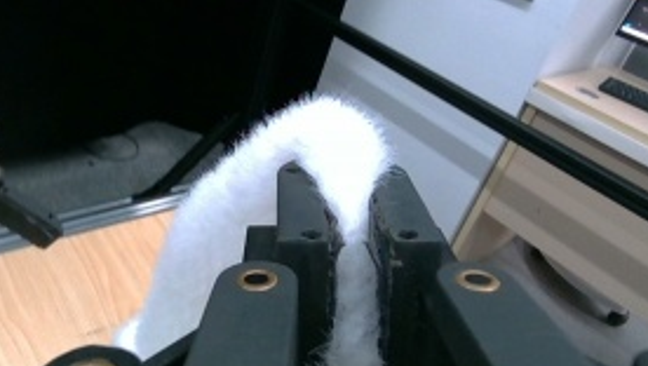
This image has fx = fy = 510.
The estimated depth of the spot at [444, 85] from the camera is 1.17 m.
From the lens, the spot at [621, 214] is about 1.29 m away.
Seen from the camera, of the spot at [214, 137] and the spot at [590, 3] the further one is the spot at [214, 137].
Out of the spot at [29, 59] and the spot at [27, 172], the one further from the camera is the spot at [27, 172].
